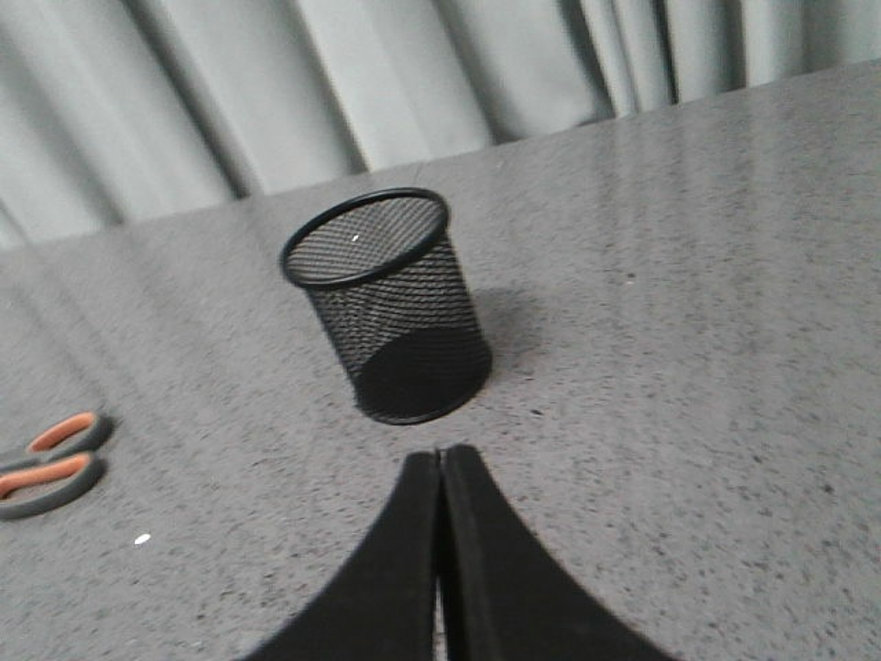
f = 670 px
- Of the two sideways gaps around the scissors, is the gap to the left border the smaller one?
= yes
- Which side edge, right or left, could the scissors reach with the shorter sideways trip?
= left
